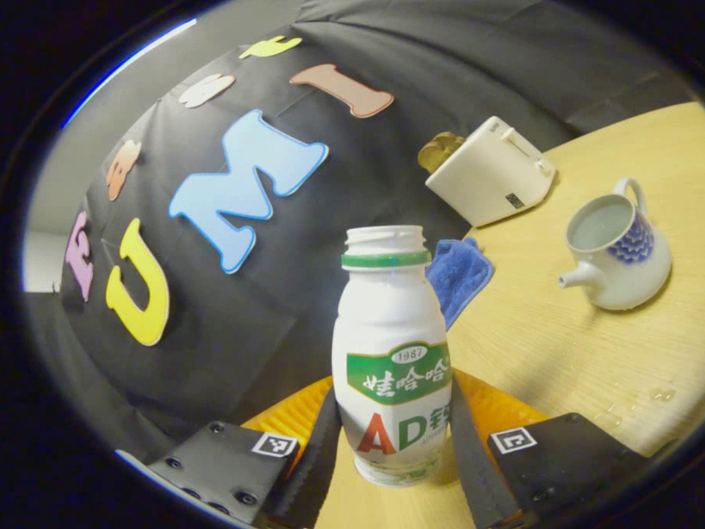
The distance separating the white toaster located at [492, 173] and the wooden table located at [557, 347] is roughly 291 mm.
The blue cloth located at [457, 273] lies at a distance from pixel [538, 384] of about 254 mm.
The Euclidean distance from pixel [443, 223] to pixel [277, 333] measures 468 mm.
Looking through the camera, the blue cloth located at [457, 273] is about 374 mm away.
